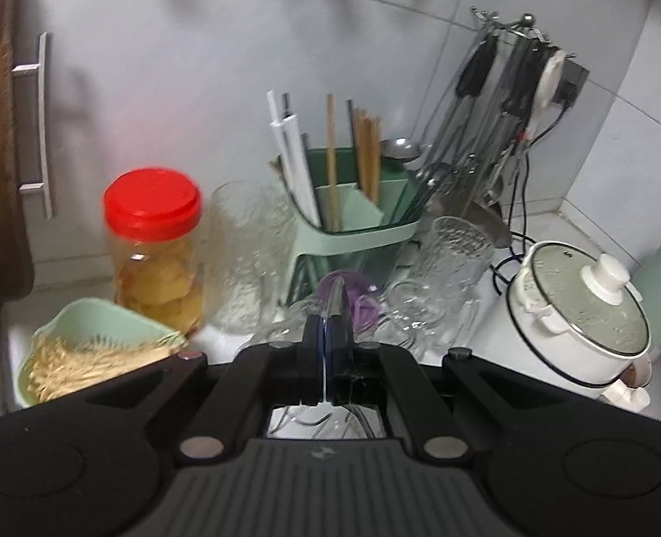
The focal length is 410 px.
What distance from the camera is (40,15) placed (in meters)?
0.229

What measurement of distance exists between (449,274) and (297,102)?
24.1cm

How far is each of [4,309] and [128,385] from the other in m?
0.441

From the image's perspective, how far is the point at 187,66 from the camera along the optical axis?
33.3 centimetres

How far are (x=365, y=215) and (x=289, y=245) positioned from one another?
90mm

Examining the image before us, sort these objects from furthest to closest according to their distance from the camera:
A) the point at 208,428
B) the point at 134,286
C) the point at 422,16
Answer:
the point at 422,16
the point at 134,286
the point at 208,428

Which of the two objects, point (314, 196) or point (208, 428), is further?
point (314, 196)

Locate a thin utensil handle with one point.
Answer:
[334,302]

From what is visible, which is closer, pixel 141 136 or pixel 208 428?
pixel 208 428

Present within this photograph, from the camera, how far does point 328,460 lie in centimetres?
6.1

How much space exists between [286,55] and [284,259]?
202 millimetres

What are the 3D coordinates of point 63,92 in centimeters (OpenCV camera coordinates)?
(-23.4, -14.9, 28.7)

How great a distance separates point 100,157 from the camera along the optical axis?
349 millimetres

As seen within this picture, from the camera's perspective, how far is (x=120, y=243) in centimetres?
32.7

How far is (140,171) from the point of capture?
0.360 metres

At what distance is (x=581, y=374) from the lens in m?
0.336

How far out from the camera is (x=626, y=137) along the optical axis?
2.517 ft

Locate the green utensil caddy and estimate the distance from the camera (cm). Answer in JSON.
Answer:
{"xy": [354, 219], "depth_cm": 44.3}

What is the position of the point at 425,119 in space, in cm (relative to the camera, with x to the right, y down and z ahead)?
(12.6, -19.5, 51.9)
